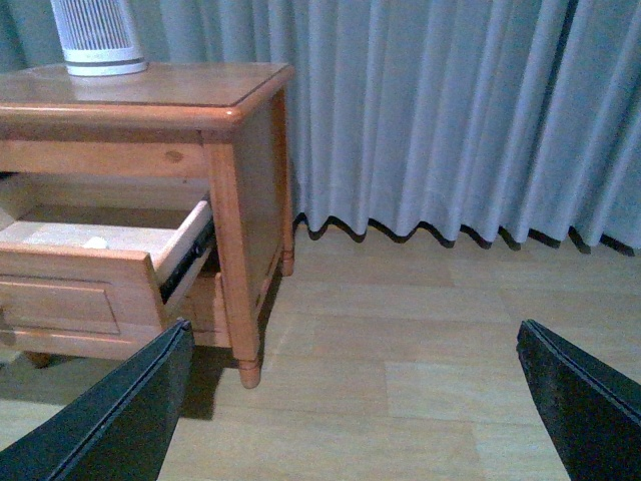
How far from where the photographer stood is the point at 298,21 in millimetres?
885

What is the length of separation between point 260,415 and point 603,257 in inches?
39.91

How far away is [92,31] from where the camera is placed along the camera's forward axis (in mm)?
606

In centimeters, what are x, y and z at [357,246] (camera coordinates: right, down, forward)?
(10.5, 0.2, 114.9)

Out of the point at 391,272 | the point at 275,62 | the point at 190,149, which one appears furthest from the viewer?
the point at 391,272

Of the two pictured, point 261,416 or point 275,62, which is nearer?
point 261,416

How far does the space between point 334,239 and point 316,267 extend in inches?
5.74

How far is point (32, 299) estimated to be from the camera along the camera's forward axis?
1.335 feet

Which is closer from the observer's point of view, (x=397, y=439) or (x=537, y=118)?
(x=397, y=439)

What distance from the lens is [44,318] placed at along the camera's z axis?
42.0 cm

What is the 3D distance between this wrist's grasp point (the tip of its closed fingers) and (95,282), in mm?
363

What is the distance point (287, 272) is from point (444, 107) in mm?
557

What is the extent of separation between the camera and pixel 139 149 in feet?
1.537

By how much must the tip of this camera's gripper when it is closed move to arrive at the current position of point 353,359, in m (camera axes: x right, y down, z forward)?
(0.056, 0.203, 0.688)

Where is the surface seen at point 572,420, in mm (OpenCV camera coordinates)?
(52, 36, 82)

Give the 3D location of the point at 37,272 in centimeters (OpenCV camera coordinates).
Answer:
(-27.7, 2.6, 38.6)

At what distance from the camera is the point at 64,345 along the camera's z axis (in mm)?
439

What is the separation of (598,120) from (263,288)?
33.68 inches

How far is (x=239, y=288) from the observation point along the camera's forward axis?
0.566 meters

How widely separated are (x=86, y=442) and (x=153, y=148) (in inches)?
17.99

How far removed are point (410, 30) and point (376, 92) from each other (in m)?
0.150

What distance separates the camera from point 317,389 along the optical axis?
72.5 centimetres

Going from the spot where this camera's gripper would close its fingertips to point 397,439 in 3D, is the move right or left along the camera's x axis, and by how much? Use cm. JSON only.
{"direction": "right", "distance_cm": 11.6}

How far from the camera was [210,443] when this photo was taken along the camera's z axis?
24.86 inches

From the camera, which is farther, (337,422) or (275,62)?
(275,62)

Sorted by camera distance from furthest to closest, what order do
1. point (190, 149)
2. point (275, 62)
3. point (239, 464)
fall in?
point (275, 62) → point (239, 464) → point (190, 149)

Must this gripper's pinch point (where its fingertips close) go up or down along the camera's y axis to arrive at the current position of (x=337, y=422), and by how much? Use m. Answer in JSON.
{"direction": "down", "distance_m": 0.275}
